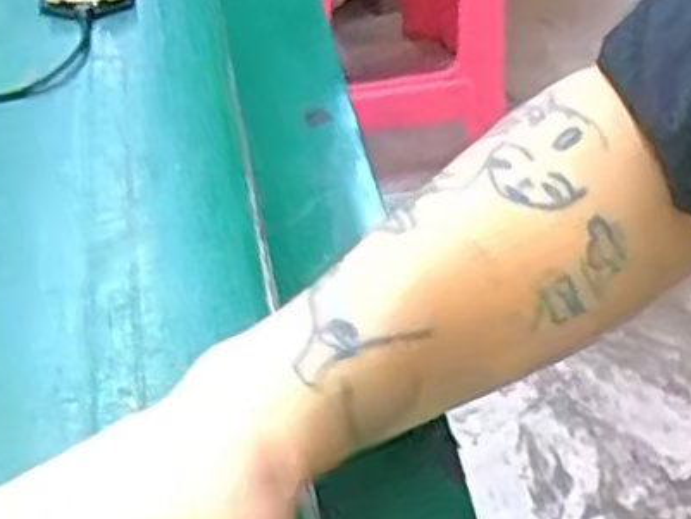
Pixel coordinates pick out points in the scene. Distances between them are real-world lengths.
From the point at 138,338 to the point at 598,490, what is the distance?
94.0 centimetres

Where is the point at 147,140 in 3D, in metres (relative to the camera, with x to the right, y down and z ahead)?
(-0.093, -0.056, 0.487)

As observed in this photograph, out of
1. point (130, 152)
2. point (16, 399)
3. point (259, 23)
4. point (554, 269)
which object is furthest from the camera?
point (259, 23)

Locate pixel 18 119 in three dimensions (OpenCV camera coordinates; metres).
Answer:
(-0.158, -0.068, 0.501)

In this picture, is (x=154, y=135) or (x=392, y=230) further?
(x=154, y=135)

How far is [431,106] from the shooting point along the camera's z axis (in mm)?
1572

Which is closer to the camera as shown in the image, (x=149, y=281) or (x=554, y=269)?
(x=554, y=269)

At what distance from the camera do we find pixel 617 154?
1.182ft

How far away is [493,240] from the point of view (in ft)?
1.107

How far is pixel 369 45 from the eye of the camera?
182.4cm

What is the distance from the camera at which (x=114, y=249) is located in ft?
1.428

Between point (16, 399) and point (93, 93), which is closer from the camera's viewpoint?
point (16, 399)

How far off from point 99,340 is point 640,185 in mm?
206

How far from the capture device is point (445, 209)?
0.352m

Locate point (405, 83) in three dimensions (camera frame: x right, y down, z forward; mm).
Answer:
(85, -250, 1503)

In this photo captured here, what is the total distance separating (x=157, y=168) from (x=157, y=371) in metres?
0.120

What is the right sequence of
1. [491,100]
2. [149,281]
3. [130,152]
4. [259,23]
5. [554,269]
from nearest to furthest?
1. [554,269]
2. [149,281]
3. [130,152]
4. [259,23]
5. [491,100]

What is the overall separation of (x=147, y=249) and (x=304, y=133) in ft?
0.350

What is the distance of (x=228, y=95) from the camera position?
518mm

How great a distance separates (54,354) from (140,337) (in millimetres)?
33

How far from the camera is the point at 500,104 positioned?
169.7cm

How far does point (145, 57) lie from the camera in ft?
1.758

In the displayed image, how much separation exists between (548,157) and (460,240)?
47 millimetres
